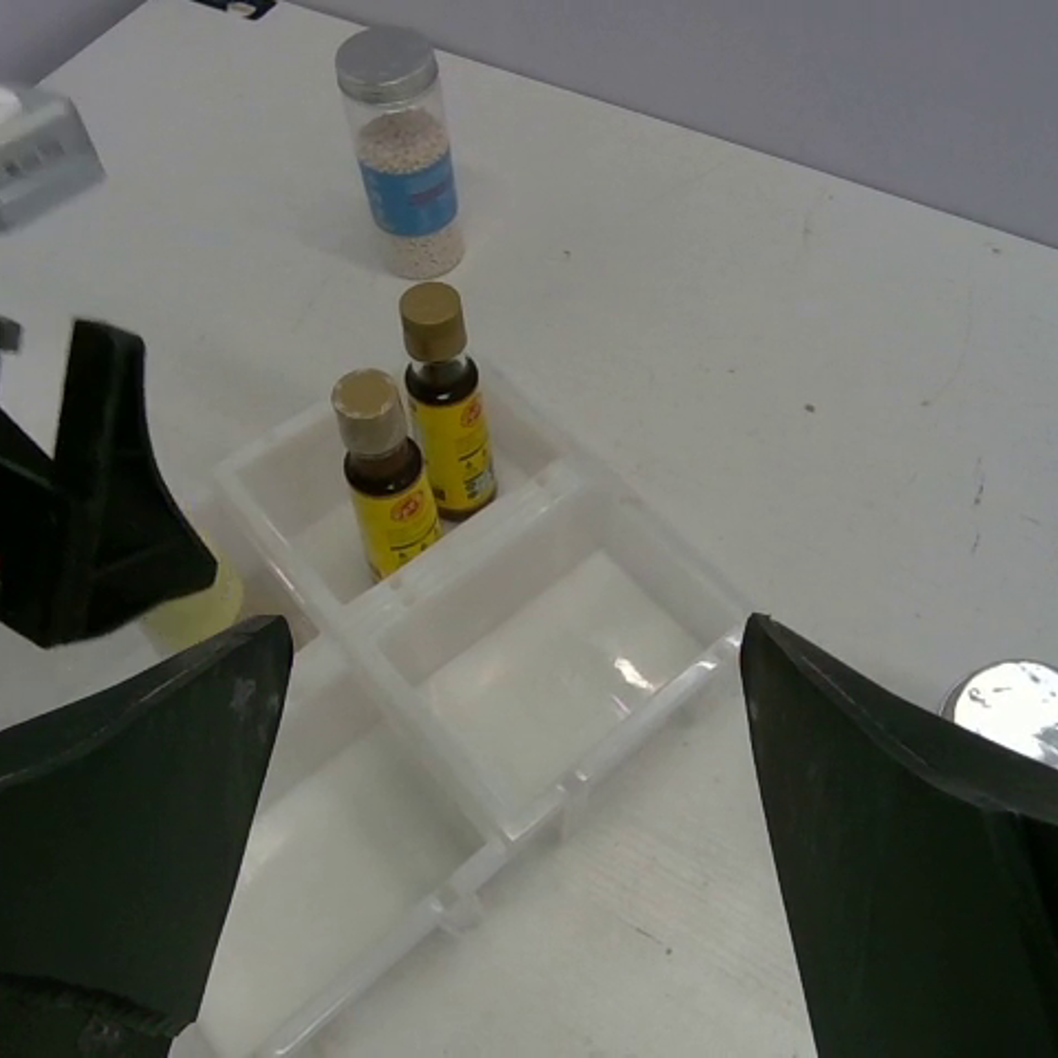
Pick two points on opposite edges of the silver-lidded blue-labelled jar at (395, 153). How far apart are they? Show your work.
True span ≈ 5.7 cm
Edges: (359, 161), (449, 143)
Apparent span = √((449 - 359)² + (161 - 143)²) = 92 px
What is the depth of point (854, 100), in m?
0.603
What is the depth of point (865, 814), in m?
0.094
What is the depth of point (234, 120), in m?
0.706
